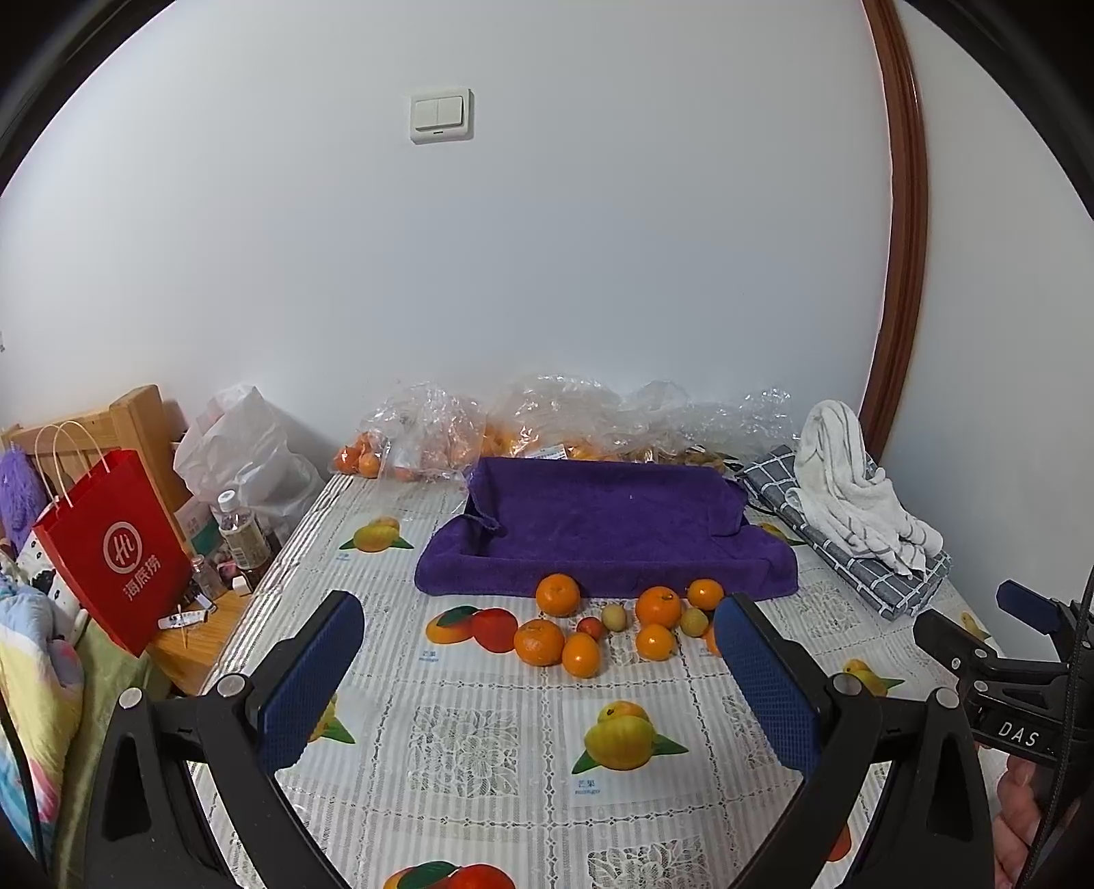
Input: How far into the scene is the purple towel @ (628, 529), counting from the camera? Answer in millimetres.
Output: 492 mm.
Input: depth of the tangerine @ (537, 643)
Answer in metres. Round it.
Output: 0.32 m.
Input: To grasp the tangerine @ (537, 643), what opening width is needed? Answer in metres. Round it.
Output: 0.04 m.
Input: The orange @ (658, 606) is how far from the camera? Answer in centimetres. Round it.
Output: 35 cm.
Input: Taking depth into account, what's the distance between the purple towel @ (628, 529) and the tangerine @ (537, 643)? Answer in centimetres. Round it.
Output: 21 cm.
